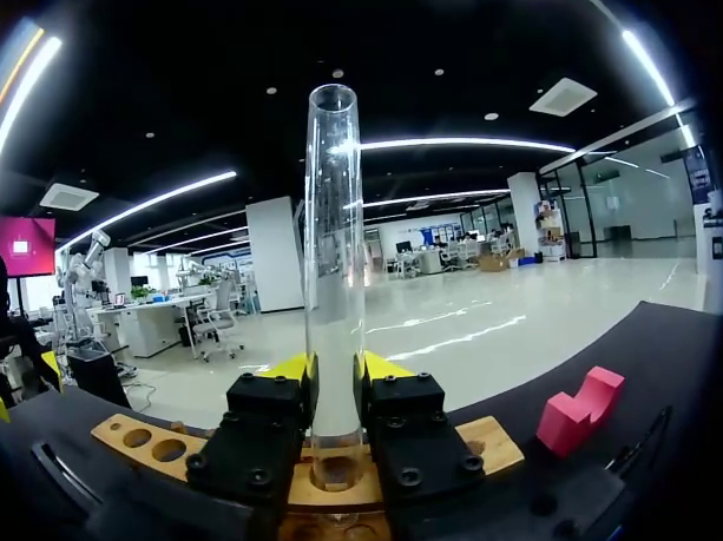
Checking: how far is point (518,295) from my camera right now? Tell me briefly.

The z-distance from the camera to point (518,295) is 3.2 metres.

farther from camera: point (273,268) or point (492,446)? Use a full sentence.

Between point (273,268) and point (492,446), the more distant from the lens is point (273,268).

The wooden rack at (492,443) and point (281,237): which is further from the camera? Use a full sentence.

Measured from the camera, the farther of the wooden rack at (492,443) and point (281,237) is point (281,237).

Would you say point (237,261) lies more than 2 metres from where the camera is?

yes

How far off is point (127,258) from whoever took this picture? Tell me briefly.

The camera sees point (127,258) at a depth of 4.3 metres.

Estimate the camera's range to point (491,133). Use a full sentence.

Seen from the camera, point (491,133) lies at a depth of 3.4 metres.

